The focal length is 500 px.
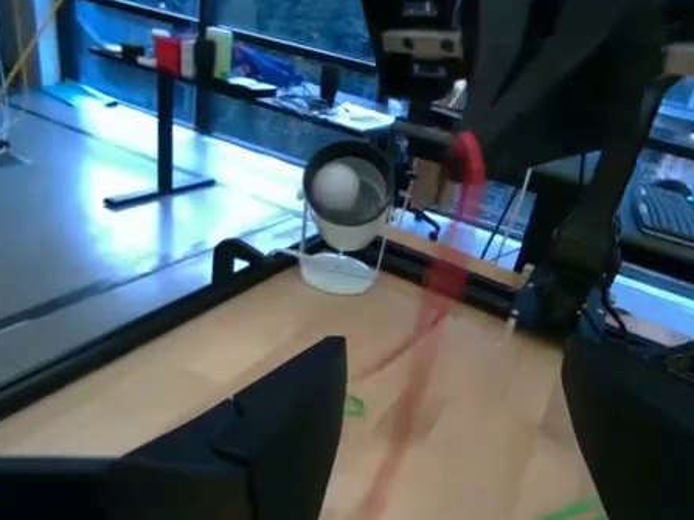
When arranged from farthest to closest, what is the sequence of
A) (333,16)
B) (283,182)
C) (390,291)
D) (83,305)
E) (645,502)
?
(283,182) > (333,16) > (83,305) > (390,291) > (645,502)

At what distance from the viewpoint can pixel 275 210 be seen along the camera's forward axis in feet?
10.905

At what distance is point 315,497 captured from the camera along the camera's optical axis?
8.5 centimetres

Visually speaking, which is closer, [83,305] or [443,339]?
[443,339]

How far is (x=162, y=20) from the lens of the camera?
403.4cm

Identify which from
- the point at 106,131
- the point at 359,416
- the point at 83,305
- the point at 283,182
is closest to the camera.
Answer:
the point at 359,416

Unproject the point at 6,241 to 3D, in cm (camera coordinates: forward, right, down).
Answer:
(243.3, -154.8, -8.3)

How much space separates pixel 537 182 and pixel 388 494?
0.748 meters

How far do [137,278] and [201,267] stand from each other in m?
0.294

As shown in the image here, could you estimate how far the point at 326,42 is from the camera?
3415 millimetres

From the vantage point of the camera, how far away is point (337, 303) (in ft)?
2.158

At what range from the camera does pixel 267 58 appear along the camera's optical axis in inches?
106.04

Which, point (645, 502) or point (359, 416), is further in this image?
point (359, 416)

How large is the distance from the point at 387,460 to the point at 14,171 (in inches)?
136.14

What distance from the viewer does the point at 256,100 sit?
222.1 centimetres

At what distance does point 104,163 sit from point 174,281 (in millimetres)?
1623

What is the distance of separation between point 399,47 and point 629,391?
20.1 centimetres

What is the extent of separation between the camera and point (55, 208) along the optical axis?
2.810 meters

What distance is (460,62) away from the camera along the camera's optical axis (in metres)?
0.227

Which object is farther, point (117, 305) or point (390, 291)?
point (117, 305)

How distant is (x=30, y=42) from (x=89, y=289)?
10.445 feet

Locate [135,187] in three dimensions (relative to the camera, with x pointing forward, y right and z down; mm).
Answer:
(3257, -1303, -452)

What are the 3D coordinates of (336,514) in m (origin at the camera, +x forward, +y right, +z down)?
(0.377, -0.008, 0.193)
